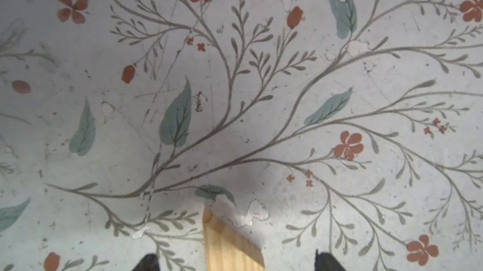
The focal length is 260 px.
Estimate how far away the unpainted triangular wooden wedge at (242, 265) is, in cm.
12.5
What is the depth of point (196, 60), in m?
0.123
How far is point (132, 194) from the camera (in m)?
0.131
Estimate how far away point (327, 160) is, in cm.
13.4
